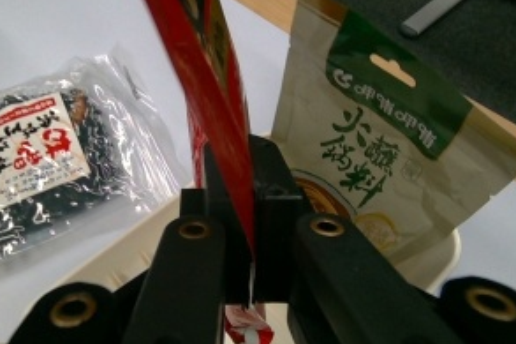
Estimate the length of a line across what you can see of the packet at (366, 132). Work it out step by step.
True span ~ 12.5 cm
Opposite edges: (287, 67), (467, 216)
Apparent span = sqrt((467 - 287)**2 + (216 - 67)**2) = 234 px
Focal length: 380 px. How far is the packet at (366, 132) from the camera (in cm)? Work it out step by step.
Depth = focal length * true span / apparent span = 380 * 12.5 / 234 = 20.3 cm
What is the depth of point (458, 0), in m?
1.41
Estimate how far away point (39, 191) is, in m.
0.30
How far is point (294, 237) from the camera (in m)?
0.07
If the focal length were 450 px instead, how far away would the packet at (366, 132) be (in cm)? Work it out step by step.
Depth = focal length * true span / apparent span = 450 * 12.5 / 234 = 24.0 cm
